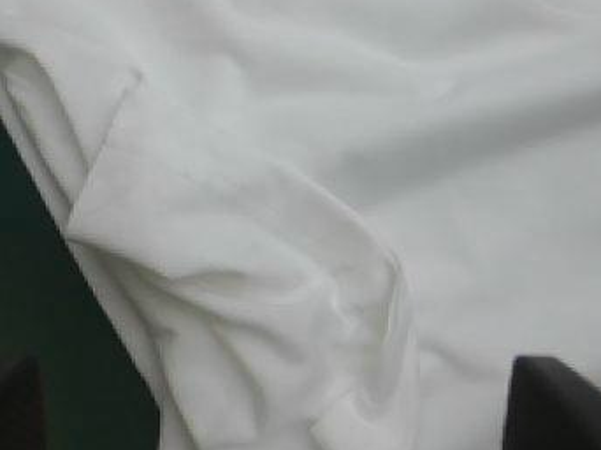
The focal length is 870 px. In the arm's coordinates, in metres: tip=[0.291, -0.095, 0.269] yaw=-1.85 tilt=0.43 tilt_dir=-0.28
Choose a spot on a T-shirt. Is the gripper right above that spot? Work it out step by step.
T-shirt: at (387, 104)
Where the gripper would land: (278, 321)
Gap right in the picture: about 0.041 m
Gap up in the picture: about 0.073 m
Picture right, in the arm's axes = (cos(yaw), sin(yaw)) = (cos(-1.85), sin(-1.85)) = (-0.276, -0.961)
Picture up, in the arm's axes = (-sin(yaw), cos(yaw)) = (0.961, -0.276)
Move = gap right * picture right + gap up * picture up = 0.041 * (-0.276, -0.961) + 0.073 * (0.961, -0.276) = (0.059, -0.060) m
New position = tip + move = (0.291, -0.095) + (0.059, -0.060) = (0.350, -0.155) m
Length of the move = sqrt(0.059^2 + (-0.060)^2) = 0.084 m
Lined up (within 0.02 m)? 0.084 >= 0.02, so no
